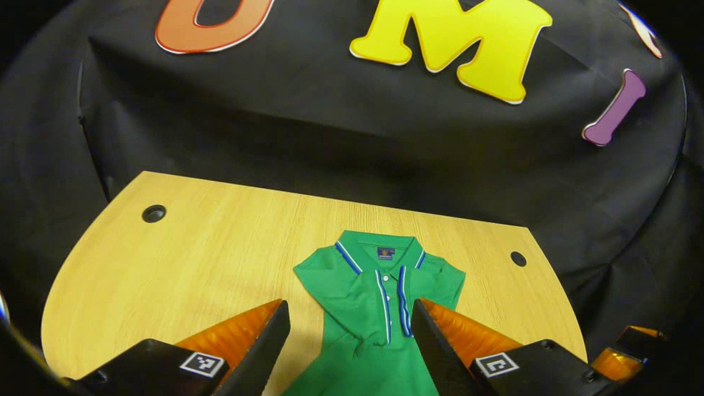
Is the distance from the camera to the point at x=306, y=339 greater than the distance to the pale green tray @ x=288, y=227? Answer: No pale green tray visible
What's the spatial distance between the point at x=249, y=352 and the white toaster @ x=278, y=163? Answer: Can't see any white toaster
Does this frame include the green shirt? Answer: Yes
